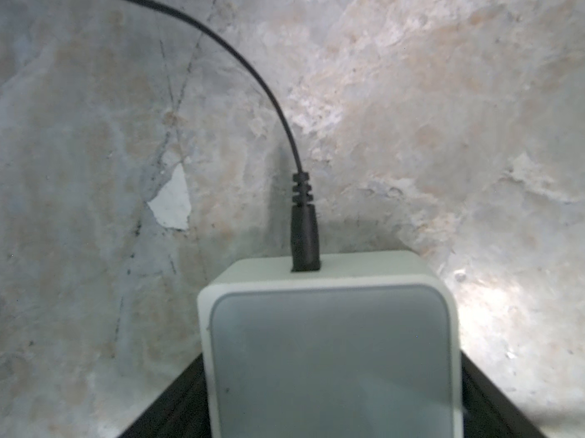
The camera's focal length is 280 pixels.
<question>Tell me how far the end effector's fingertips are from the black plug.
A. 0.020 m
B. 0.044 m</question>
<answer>B</answer>
